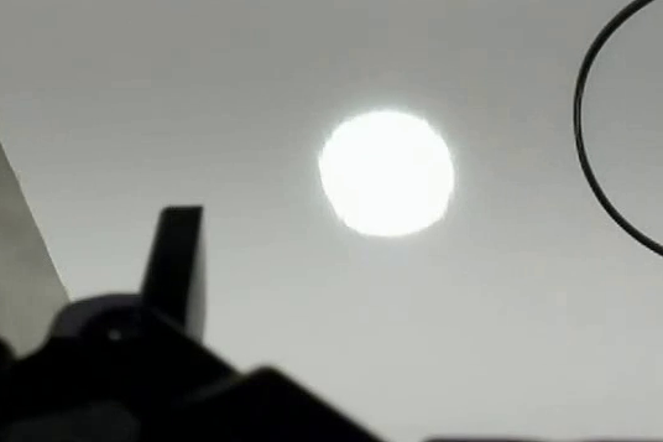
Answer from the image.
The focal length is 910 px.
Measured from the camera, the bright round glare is 0.587 m away.
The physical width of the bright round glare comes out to 0.085 m.
